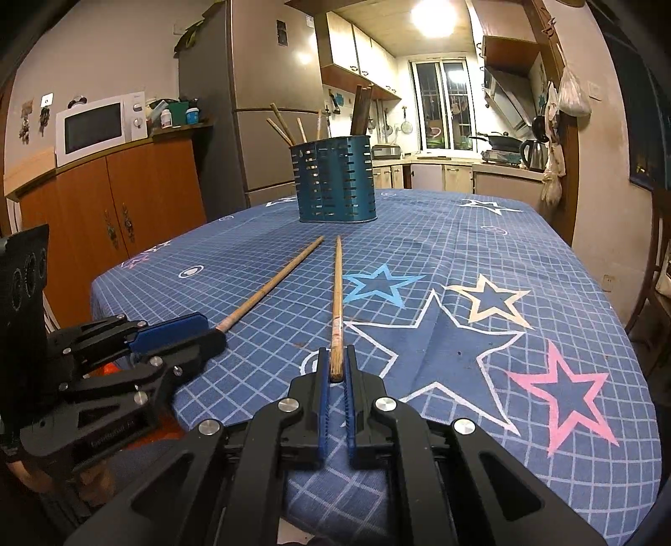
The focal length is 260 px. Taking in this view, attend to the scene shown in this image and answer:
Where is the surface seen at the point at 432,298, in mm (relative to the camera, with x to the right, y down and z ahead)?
(71, 9, 178)

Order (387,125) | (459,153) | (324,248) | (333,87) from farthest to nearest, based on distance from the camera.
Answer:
(387,125), (459,153), (333,87), (324,248)

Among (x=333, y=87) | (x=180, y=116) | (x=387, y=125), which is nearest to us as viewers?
(x=180, y=116)

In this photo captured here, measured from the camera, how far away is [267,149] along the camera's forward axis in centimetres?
94.8

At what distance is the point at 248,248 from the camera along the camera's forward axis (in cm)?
35.2

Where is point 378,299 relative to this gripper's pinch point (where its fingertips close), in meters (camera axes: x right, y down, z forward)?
(0.031, -0.027, 0.057)

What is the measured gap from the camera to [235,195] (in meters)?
1.002

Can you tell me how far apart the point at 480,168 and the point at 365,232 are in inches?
52.04

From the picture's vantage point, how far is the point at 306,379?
0.102 metres

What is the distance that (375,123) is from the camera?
2.862m

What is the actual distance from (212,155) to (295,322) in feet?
3.812

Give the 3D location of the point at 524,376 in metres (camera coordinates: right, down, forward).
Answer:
(0.097, 0.046, 0.099)

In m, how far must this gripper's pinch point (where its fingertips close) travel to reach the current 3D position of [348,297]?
0.071

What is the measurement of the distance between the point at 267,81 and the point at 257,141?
303mm

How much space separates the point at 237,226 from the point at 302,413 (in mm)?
504

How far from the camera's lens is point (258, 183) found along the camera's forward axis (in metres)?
0.966

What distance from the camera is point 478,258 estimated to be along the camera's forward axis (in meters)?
0.230

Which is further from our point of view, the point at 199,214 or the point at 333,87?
the point at 333,87

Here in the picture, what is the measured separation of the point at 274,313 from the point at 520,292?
194mm

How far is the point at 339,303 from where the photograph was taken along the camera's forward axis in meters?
0.178

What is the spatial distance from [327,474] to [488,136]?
2292 millimetres

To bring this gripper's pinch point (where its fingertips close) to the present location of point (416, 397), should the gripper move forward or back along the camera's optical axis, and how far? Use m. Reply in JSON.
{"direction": "back", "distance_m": 0.024}

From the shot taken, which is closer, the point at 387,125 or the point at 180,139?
the point at 180,139

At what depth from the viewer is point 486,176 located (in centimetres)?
119.9

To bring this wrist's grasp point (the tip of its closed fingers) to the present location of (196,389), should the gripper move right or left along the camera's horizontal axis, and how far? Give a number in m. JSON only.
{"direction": "left", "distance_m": 0.078}

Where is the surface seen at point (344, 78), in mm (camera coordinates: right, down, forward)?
(94, -1938, 1839)

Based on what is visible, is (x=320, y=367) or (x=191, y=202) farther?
(x=191, y=202)
